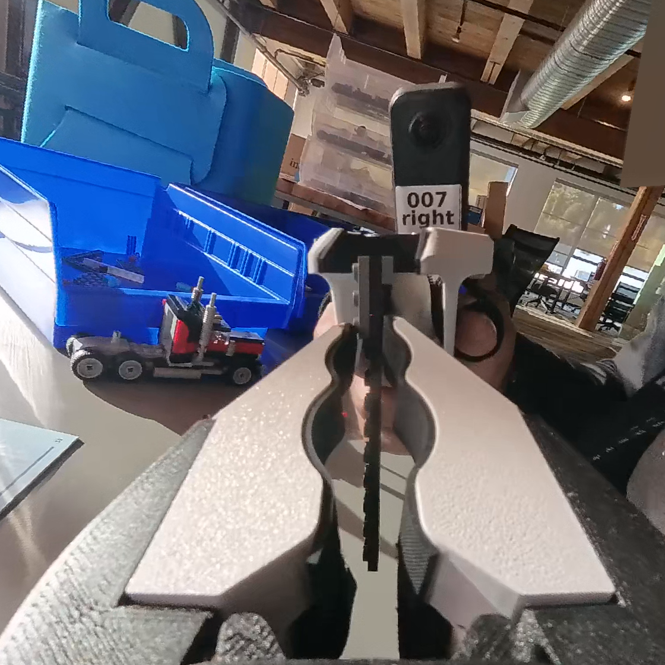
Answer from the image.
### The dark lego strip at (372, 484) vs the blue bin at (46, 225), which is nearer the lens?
dark lego strip

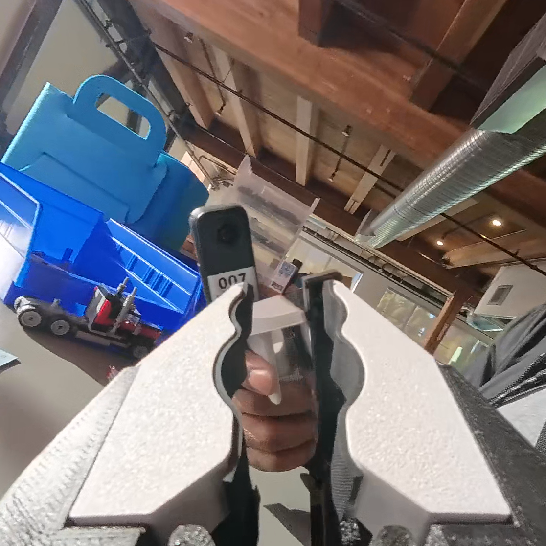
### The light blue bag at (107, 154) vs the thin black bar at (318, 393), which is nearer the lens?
thin black bar

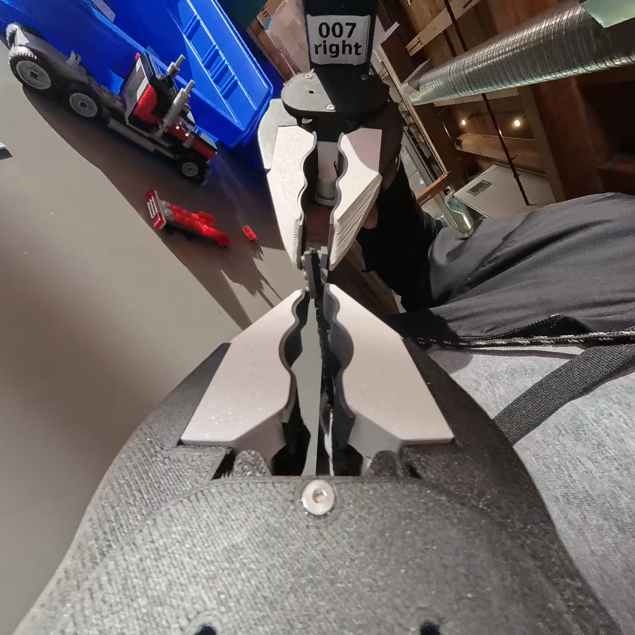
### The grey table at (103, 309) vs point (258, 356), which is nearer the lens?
point (258, 356)

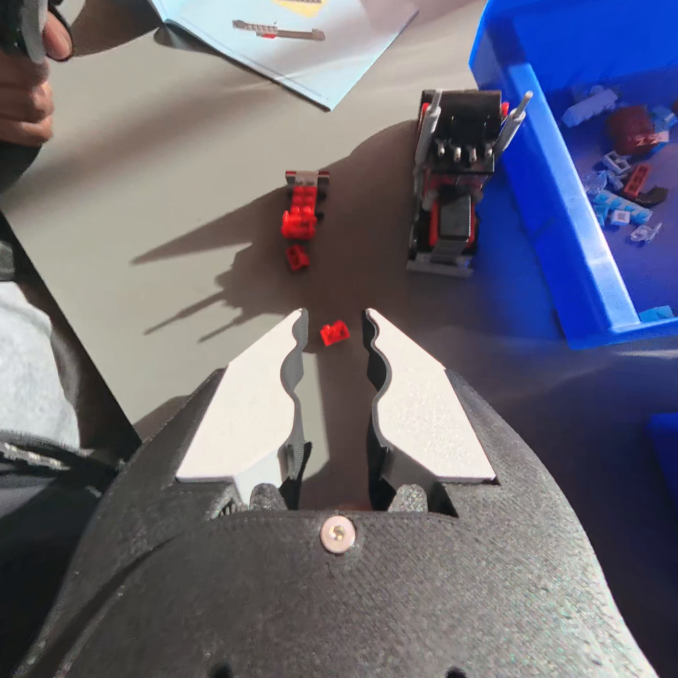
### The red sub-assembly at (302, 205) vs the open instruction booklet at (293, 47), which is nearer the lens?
red sub-assembly

